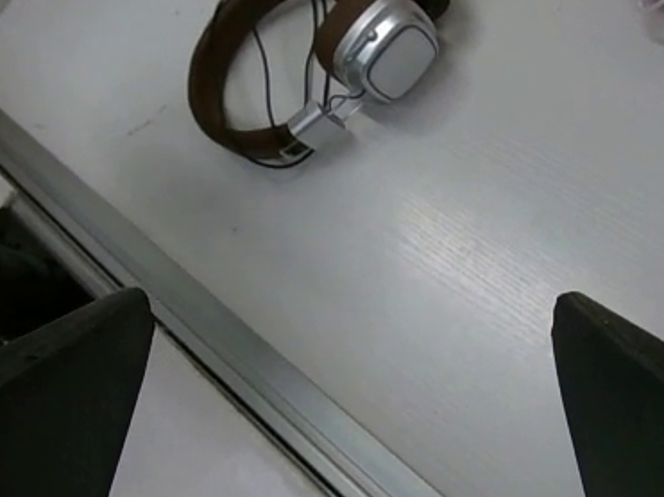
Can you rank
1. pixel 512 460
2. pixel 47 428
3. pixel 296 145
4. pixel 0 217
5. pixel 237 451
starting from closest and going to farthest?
pixel 47 428 < pixel 512 460 < pixel 237 451 < pixel 296 145 < pixel 0 217

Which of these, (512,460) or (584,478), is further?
(512,460)

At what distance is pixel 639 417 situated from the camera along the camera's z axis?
9.9 centimetres

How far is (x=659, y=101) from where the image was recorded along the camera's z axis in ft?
1.302

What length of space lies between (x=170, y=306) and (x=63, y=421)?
0.405 meters

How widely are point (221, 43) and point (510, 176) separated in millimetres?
253

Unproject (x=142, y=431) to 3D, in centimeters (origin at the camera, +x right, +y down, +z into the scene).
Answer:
(-12.5, 12.1, 47.9)

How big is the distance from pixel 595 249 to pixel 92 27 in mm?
489

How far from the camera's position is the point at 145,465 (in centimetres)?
47.0

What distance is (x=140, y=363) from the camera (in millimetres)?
150

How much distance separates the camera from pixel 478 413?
392 mm

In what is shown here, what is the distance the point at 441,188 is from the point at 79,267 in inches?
11.45

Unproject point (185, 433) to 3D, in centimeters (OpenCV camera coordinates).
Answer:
(-9.4, 11.9, 46.3)

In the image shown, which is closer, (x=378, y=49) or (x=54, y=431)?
(x=54, y=431)

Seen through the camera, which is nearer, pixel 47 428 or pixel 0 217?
pixel 47 428

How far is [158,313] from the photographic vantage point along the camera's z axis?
0.516m

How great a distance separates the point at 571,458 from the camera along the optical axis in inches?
14.33

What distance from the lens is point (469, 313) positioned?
41.1 centimetres

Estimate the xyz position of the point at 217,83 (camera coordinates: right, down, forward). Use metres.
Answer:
(-0.087, -0.127, 0.540)

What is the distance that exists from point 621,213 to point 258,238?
239mm

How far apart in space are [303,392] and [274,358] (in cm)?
3.1

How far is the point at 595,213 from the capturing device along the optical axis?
39.5 centimetres

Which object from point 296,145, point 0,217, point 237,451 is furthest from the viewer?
point 0,217
